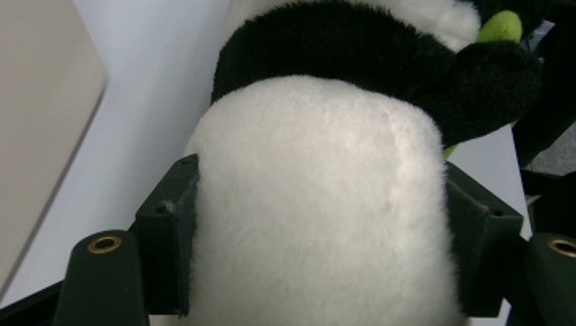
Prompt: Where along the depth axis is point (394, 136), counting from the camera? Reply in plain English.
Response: The camera is 8.2 cm from point (394, 136).

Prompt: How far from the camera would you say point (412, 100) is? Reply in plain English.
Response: Approximately 12.4 cm.

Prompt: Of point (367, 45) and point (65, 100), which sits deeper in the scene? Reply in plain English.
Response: It would be point (65, 100).

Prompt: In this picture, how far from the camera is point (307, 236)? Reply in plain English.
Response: It's about 7.1 cm away.

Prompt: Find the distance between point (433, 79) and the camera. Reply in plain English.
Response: I'd say 12.2 cm.

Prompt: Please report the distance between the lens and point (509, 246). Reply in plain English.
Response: Looks like 6.7 cm.

